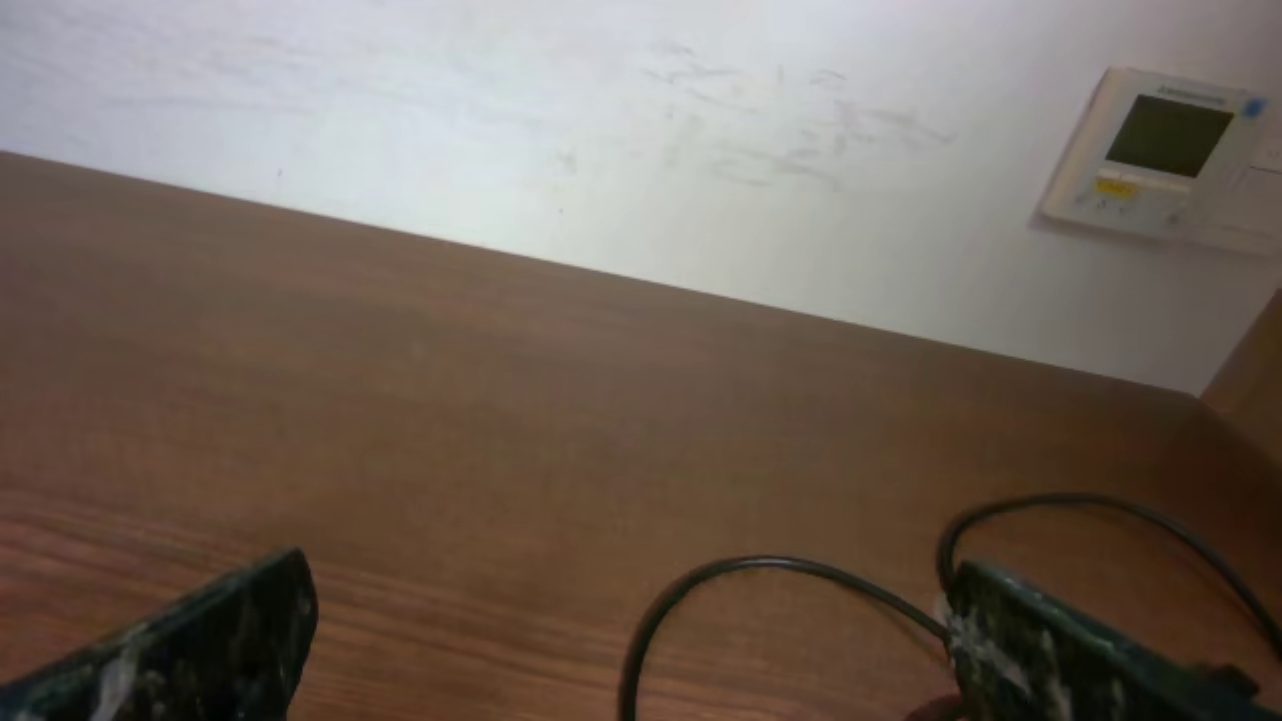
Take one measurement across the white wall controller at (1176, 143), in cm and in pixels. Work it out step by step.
Physical size ~ 12.6 cm
Endpoints: (1159, 236), (1189, 81)
Size in the image = sqrt((1189 - 1159)**2 + (236 - 81)**2) = 158 px
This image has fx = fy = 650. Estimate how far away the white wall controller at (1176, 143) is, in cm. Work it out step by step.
Depth = focal length * physical size / size in the image = 650 * 12.6 / 158 = 51.8 cm
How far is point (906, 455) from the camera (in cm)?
45.1
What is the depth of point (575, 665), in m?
0.269
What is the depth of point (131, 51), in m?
0.560
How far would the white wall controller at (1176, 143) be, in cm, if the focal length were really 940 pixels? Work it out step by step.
Depth = focal length * physical size / size in the image = 940 * 12.6 / 158 = 75.0 cm
